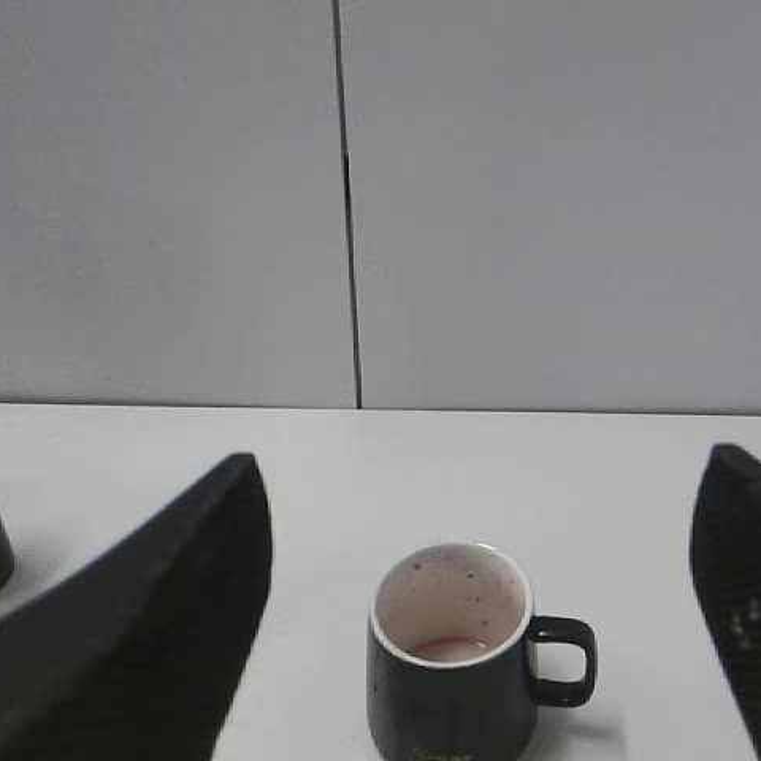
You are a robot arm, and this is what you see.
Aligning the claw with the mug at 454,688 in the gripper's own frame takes 1.3 centimetres to the left and 20.5 centimetres down.
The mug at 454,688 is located 25.7 centimetres from the end effector's fingertips.
